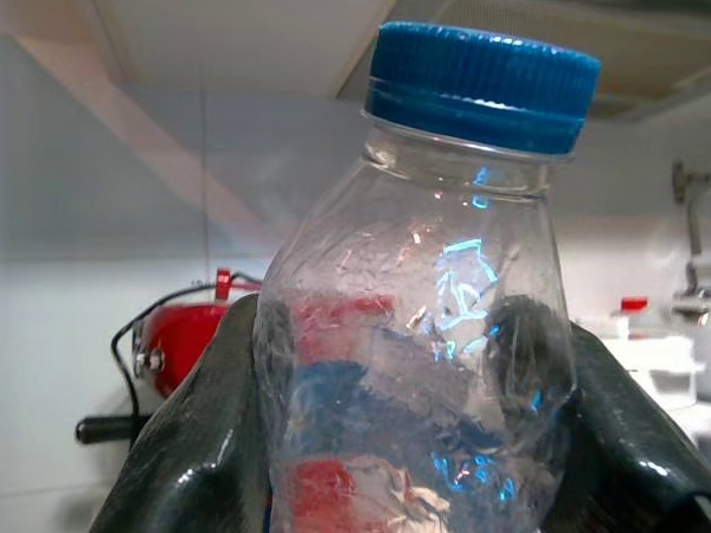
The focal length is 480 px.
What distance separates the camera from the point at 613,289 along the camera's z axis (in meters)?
0.832

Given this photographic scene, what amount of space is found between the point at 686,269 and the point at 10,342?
41.25 inches

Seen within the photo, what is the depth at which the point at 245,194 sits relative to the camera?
2.060ft

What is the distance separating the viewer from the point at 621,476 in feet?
0.188

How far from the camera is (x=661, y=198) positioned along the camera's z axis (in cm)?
86.7

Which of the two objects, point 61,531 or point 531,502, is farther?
point 61,531

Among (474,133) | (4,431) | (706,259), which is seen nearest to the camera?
(474,133)

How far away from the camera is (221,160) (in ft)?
2.029

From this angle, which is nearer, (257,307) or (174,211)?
(257,307)

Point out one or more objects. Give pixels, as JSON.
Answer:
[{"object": "clear plastic bottle", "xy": [421, 282]}]

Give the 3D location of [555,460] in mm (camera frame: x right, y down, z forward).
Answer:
(27, 27, 66)

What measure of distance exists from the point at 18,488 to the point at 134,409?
0.151m

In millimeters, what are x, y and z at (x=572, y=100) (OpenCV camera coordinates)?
(27, -20, 59)

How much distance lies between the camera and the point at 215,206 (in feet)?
2.018

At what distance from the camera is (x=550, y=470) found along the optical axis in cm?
6.7

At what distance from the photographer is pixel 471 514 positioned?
0.069 meters

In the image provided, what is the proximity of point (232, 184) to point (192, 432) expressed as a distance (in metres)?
0.596
